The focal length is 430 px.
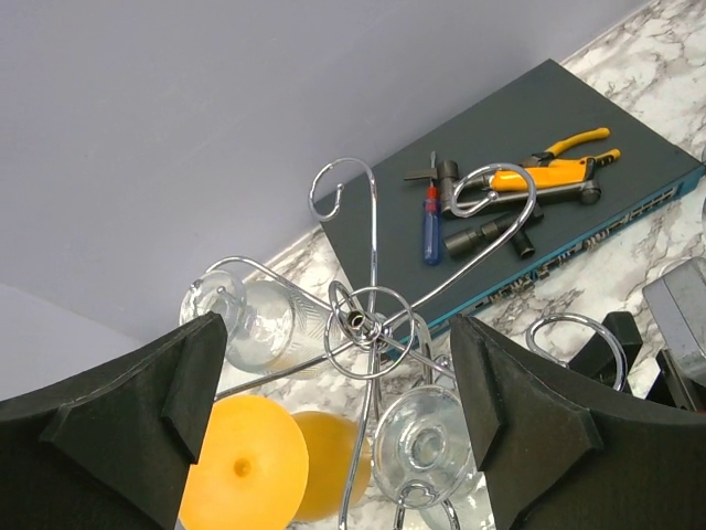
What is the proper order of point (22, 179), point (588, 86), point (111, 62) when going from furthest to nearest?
point (588, 86) → point (22, 179) → point (111, 62)

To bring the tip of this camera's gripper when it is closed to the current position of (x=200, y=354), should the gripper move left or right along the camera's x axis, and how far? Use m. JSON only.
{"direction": "left", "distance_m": 0.039}

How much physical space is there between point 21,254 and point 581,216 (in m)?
0.712

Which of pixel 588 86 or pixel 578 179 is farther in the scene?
pixel 588 86

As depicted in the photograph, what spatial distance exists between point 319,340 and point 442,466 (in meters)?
0.132

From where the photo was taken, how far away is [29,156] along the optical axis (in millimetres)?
479

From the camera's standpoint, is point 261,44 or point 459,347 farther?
point 261,44

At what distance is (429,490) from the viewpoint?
0.187 metres

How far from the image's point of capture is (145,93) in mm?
490

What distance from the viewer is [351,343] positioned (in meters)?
0.253

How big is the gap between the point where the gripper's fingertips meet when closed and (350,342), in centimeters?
10.7

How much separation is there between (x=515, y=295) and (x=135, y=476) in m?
0.535

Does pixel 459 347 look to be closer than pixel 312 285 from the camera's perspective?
Yes

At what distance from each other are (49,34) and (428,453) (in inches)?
19.96

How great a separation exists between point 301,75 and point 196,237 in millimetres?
286

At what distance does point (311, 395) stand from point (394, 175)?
352 mm

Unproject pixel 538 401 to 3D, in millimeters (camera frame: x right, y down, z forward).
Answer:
(34, 25, 81)

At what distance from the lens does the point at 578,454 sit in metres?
0.067

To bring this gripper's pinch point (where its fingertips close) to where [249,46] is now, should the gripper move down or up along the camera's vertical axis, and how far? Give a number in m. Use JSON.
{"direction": "up", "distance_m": 0.282}

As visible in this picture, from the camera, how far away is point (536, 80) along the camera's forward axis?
660 millimetres

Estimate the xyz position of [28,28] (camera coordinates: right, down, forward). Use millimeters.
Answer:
(-312, -230, 407)

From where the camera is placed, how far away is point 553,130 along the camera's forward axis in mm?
604

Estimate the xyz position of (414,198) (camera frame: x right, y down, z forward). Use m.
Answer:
(0.085, -0.106, 0.638)

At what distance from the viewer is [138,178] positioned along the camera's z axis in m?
0.556

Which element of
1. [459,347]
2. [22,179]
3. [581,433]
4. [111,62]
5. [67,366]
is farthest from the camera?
[67,366]

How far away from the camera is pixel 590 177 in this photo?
534 mm

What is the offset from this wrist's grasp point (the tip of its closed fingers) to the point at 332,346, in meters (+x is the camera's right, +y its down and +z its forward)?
(-0.008, 0.028, 0.119)
